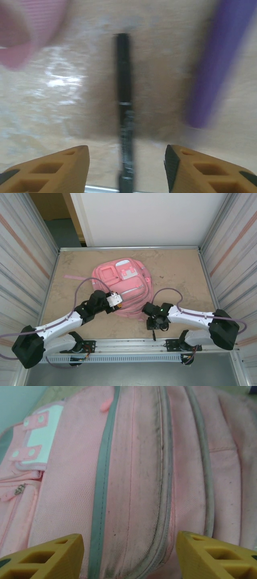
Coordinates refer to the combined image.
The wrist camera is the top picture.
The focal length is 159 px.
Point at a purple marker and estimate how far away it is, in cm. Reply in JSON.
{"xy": [213, 68], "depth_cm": 7.1}
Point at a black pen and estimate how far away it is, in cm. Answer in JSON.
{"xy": [123, 108], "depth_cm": 8.9}
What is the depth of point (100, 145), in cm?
10.7
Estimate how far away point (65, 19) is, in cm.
7.6
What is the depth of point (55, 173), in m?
0.062
